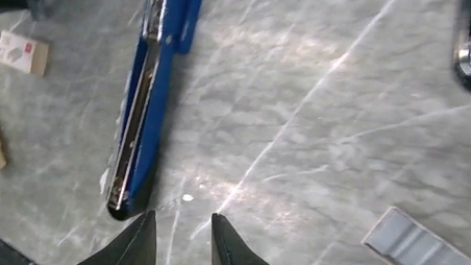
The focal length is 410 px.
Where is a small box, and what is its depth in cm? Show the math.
Position in the image: (23, 53)
Edge pixels: (17, 69), (27, 38)
Span in pixels = sqrt((27 - 17)^2 + (69 - 38)^2) = 33 px
True span: about 3.0 cm
Distance from the camera = focal length * true span / span in pixels = 410 * 3.0 / 33 = 37.3 cm
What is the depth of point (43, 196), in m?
0.408
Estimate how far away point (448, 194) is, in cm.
23.6
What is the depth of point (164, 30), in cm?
29.2
